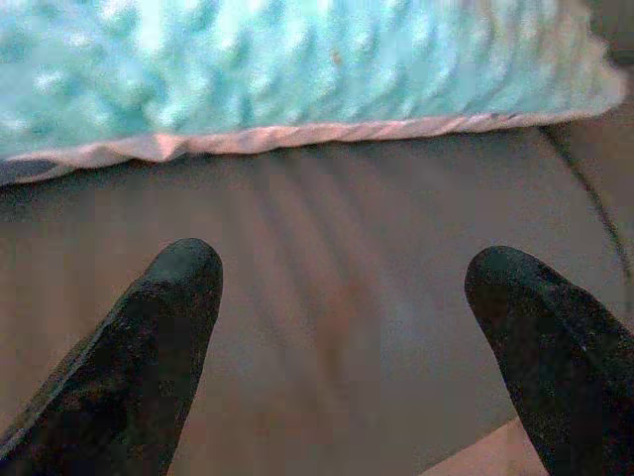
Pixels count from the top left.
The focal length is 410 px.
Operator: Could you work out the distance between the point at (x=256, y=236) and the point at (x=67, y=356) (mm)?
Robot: 105
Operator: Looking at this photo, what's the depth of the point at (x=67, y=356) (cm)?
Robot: 6
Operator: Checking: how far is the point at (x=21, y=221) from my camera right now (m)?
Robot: 0.15
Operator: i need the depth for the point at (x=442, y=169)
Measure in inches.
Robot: 8
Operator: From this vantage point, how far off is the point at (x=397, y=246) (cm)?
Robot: 18
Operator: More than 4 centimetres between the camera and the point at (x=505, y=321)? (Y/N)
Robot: Y
